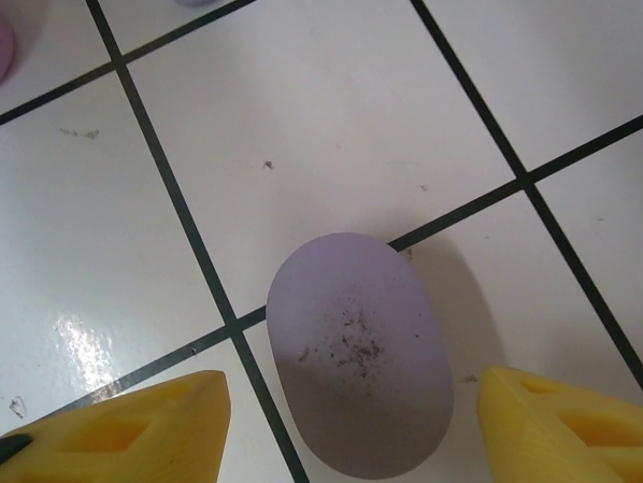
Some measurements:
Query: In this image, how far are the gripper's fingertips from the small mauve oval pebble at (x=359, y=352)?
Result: 1.0 centimetres in a straight line.
